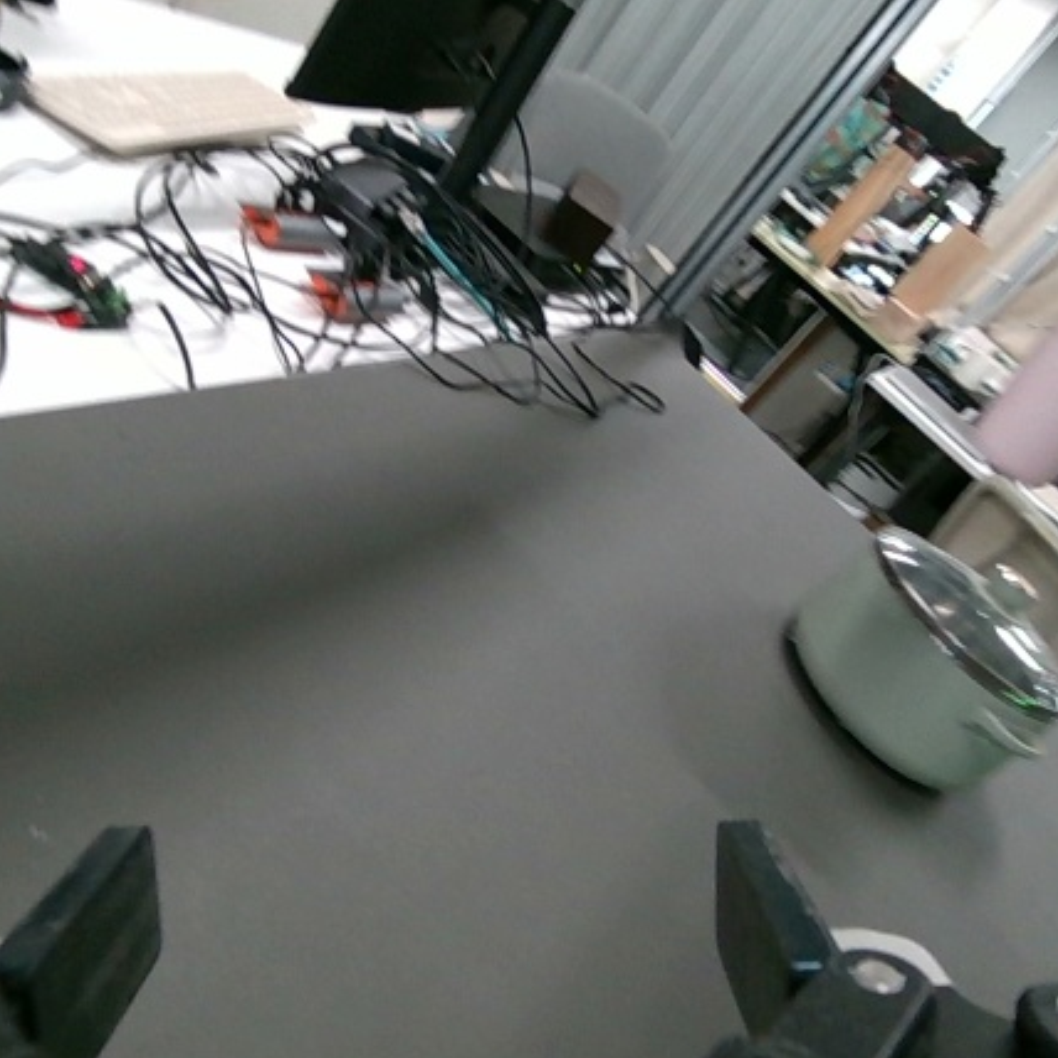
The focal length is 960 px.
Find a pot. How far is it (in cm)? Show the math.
Location: (923, 653)
Edges: (853, 559), (1023, 758)
Size in pixels = √((1023 − 853)² + (758 − 559)²) = 262 px
Actual size ≈ 22.5 cm
Depth = focal length × actual size / size in pixels = 960 × 22.5 / 262 = 82.4 cm
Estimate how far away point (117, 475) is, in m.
0.608
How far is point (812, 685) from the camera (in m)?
0.935
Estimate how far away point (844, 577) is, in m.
0.931
